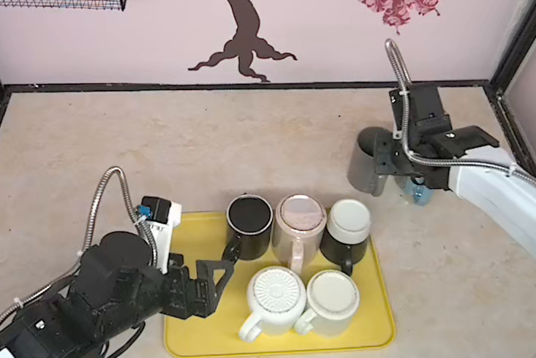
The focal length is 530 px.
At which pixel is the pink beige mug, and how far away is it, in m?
(300, 223), 0.854 m
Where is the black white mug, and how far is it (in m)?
(344, 242), 0.901 m
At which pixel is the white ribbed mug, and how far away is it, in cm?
(276, 298), 82.2 cm
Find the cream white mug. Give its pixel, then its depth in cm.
(333, 294), 83.9 cm
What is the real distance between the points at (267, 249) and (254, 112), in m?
0.35
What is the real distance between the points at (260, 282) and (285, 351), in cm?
11.7
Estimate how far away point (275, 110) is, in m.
1.19
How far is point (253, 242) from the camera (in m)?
0.93
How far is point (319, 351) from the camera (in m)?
0.84
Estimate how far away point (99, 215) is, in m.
0.54
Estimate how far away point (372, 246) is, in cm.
96.6
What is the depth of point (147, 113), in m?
1.19
